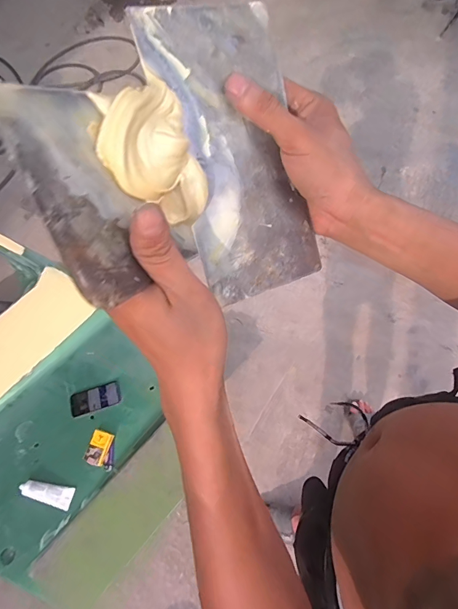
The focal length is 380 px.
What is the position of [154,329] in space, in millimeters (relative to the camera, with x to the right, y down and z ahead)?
(-41, 14, 214)

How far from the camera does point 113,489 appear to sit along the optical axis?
42.39 inches

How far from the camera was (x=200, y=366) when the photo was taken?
0.762 ft

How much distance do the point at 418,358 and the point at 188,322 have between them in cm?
140.2

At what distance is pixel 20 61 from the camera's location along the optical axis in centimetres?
225.8

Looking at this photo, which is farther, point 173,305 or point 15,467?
point 15,467

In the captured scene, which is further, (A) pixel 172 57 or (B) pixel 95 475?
(B) pixel 95 475

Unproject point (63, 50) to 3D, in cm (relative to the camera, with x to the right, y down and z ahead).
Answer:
(-98.2, -151.4, 218.6)

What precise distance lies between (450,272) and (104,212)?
0.280 meters

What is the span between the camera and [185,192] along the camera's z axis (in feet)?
0.763

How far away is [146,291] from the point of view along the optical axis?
210 millimetres

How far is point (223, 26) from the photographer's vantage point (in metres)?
0.246

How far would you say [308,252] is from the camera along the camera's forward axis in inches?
11.57

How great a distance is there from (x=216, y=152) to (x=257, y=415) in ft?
4.090

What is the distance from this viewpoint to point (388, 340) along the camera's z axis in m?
1.437

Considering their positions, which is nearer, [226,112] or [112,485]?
[226,112]

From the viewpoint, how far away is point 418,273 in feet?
1.050

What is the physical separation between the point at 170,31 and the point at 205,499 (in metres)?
0.305

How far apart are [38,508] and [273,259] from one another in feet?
3.747

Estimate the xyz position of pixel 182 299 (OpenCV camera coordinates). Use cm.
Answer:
(-2.6, -0.3, 21.3)

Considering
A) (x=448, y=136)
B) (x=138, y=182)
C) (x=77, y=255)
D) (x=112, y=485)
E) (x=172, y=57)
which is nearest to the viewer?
(x=77, y=255)

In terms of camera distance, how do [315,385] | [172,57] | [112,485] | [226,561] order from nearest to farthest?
[172,57] → [226,561] → [112,485] → [315,385]

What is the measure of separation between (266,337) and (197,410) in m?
1.261
